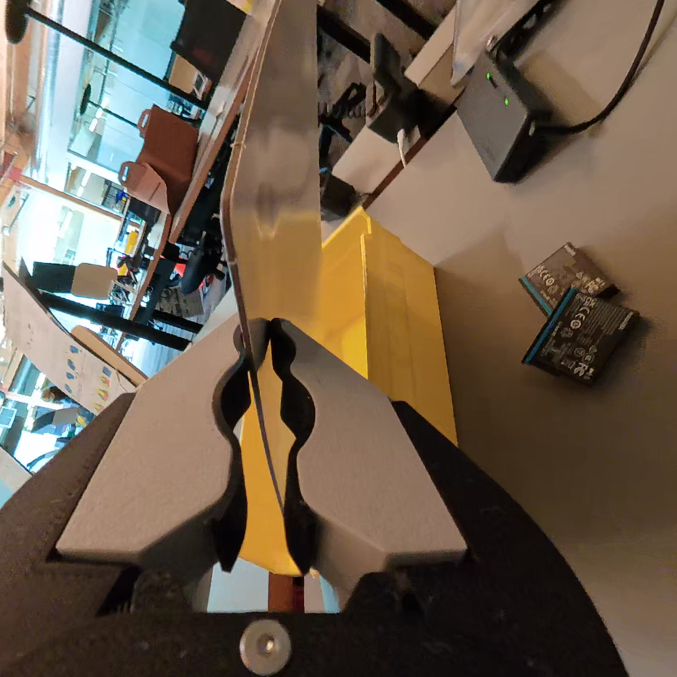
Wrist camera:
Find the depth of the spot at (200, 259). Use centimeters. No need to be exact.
About 280 cm.
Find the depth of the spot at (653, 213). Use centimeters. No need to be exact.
About 30 cm.
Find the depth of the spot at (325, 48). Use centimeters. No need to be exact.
About 332 cm.
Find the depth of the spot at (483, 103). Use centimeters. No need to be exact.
About 42 cm.
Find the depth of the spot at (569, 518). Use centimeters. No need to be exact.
About 28 cm.
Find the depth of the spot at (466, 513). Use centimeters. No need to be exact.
About 7 cm.
